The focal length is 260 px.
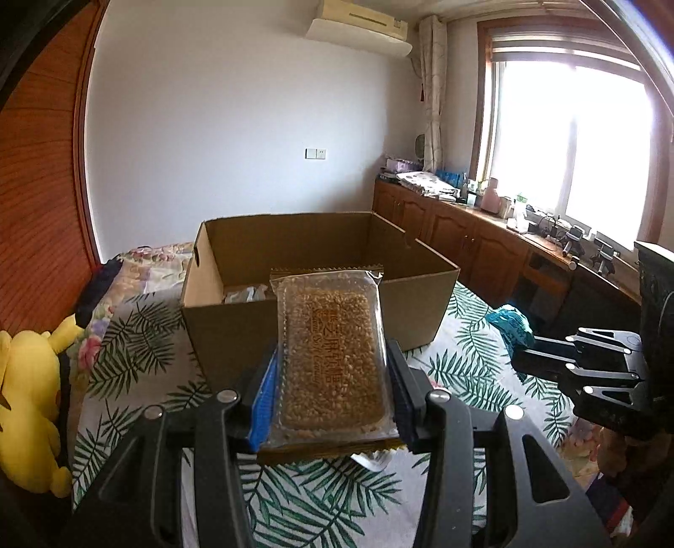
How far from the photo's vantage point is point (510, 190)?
4.524 feet

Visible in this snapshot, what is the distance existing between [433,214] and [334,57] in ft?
5.009

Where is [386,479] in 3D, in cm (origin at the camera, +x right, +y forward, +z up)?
(4.7, 18.1, -18.2)

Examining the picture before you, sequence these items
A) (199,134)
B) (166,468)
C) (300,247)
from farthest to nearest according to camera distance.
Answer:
1. (199,134)
2. (300,247)
3. (166,468)

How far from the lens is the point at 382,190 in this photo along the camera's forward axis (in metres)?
2.159

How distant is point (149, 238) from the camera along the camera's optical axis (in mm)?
1698

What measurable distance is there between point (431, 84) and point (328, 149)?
3.509ft

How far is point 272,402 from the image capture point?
8.7 centimetres

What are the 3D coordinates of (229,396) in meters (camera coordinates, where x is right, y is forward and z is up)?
(-0.035, 0.075, -0.039)

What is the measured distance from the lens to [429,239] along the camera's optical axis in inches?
68.67

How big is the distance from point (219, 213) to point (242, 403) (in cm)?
208.1

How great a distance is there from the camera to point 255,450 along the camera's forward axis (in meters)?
0.064

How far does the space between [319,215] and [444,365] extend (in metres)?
0.310

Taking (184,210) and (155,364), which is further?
(184,210)

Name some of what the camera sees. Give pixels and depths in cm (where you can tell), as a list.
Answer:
- yellow plush toy (30, 401)
- open cardboard box (309, 240): 44.8 cm
- silver packet (247, 294)

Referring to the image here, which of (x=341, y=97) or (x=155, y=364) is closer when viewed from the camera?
(x=155, y=364)

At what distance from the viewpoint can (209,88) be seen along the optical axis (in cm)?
133.4

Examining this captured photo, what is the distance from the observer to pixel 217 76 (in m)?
1.307
